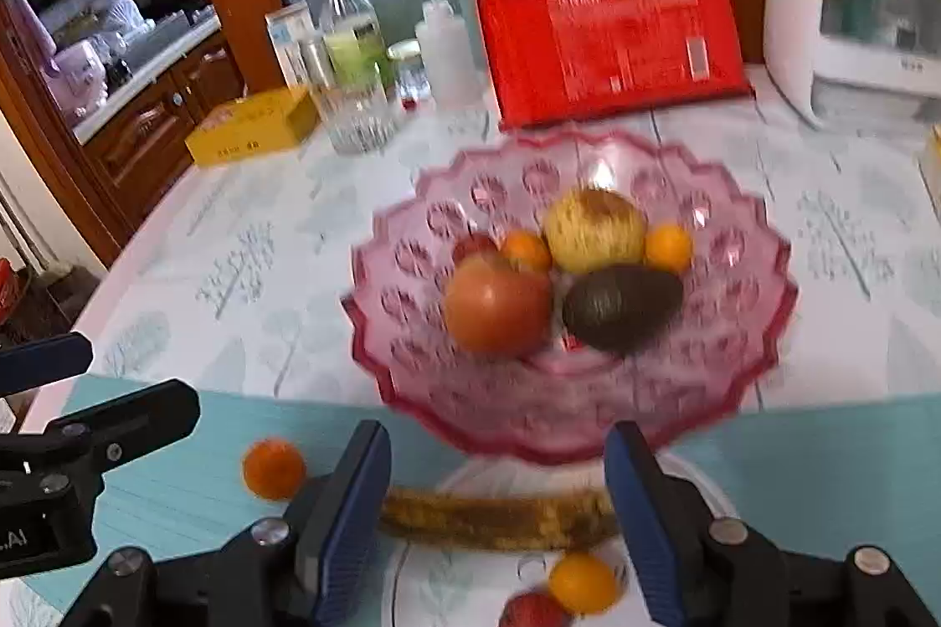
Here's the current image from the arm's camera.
To swap the small orange at (274, 464) and the small reddish fruit at (534, 619), which way should someone at the camera slide the small reddish fruit at (534, 619), right or left? left
If the ratio of the length of the dark avocado at (618, 309) to the length of the small reddish fruit at (534, 619) were reported as less than 1, would that be an error? yes
Which half of the picture would contain the yellow box at (274, 120), right or left, after a flip that keeps the left and right edges where they are? left
If the image is given a quarter turn counterclockwise, would the small orange at (274, 464) end up above or below the dark avocado at (618, 309)? below
